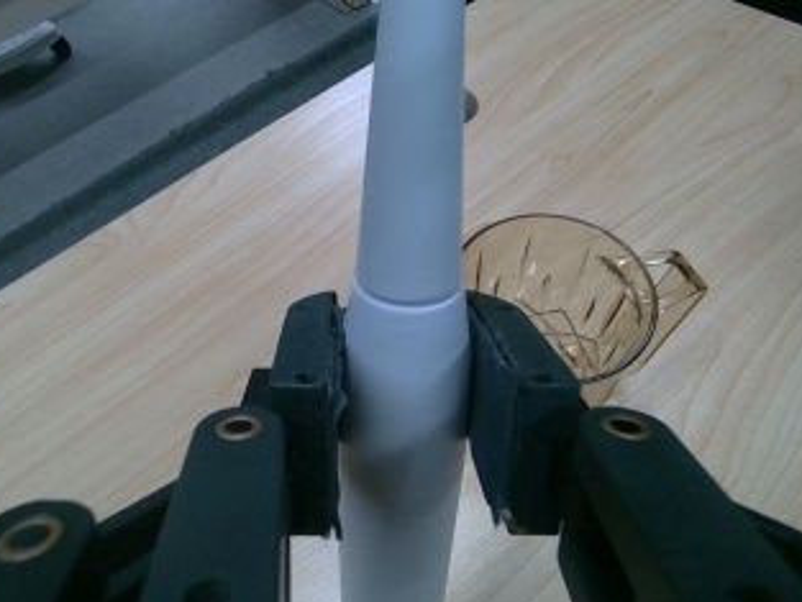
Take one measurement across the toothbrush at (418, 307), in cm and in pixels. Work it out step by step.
Physical size ≈ 1.9 cm
Opposite edges: (350, 305), (465, 309)
Apparent size = √((465 − 350)² + (309 − 305)²) = 115 px
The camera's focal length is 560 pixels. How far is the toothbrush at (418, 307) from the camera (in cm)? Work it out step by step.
Depth = focal length × physical size / apparent size = 560 × 1.9 / 115 = 9.3 cm
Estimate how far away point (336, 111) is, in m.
0.434
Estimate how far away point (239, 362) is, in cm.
32.5
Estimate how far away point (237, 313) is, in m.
0.343
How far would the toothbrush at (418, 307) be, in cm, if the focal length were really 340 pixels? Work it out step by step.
Depth = focal length × physical size / apparent size = 340 × 1.9 / 115 = 5.6 cm
